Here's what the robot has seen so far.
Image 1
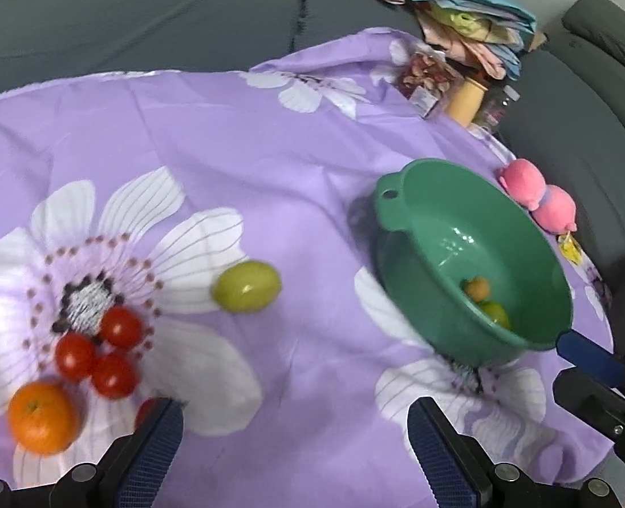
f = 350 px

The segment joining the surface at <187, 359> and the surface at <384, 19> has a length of 67.4 centimetres.
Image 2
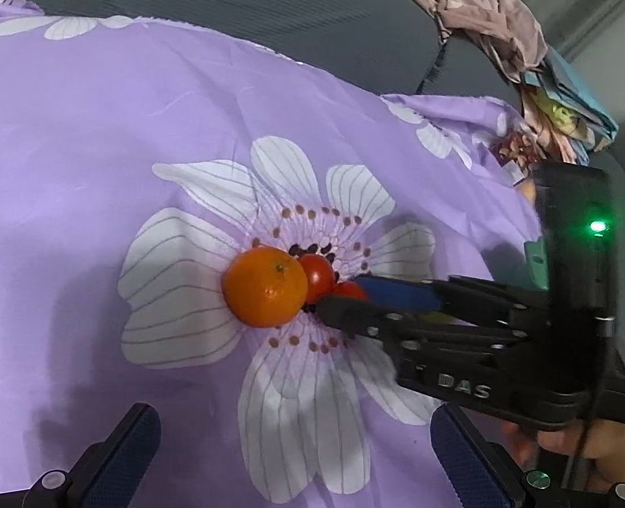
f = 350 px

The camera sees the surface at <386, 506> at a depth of 15.0 centimetres.
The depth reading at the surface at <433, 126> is 56.7 centimetres.
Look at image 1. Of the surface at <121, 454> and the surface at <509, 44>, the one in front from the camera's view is the surface at <121, 454>.
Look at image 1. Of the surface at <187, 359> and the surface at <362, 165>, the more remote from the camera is the surface at <362, 165>.
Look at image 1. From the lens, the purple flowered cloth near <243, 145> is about 35.5 centimetres away.
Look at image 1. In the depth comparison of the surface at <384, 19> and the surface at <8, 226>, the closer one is the surface at <8, 226>.
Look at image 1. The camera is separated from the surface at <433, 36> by 62.0 centimetres.
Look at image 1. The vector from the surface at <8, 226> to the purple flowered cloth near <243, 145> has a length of 24.2 centimetres.
